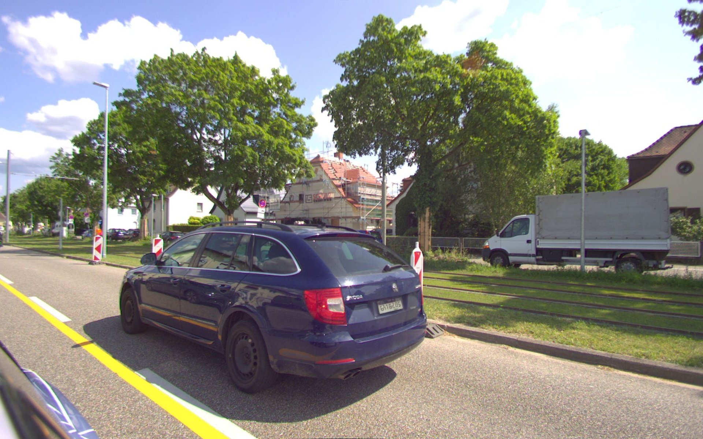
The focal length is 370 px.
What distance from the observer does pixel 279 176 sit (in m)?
33.0

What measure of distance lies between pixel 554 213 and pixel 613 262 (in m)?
2.37

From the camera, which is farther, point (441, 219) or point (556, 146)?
point (441, 219)

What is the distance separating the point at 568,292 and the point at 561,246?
4.71 m

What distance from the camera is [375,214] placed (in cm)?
4055

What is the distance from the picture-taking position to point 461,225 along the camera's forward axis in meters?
24.0

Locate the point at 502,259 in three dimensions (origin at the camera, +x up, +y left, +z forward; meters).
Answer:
(-1.58, -6.11, 14.28)

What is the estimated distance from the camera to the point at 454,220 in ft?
80.8

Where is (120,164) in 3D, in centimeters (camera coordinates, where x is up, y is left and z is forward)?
(566, 2454, 3972)

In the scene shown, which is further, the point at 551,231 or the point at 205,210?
the point at 205,210

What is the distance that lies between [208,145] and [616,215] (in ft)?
96.4

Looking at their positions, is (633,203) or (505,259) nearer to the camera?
(633,203)

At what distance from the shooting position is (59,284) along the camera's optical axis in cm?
960

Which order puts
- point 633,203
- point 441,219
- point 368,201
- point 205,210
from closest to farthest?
point 633,203
point 441,219
point 368,201
point 205,210

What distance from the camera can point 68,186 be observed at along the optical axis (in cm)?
4966

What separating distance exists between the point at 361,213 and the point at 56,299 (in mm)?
32269

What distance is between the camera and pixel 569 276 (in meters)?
11.2

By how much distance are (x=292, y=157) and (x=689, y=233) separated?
23493mm

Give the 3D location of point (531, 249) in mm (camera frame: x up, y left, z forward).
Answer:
(-1134, -6928, 13622)

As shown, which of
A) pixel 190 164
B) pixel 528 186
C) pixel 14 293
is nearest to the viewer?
pixel 14 293

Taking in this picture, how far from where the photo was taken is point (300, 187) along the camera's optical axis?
4291cm

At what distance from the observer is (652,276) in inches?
400

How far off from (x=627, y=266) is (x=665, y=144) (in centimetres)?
1930
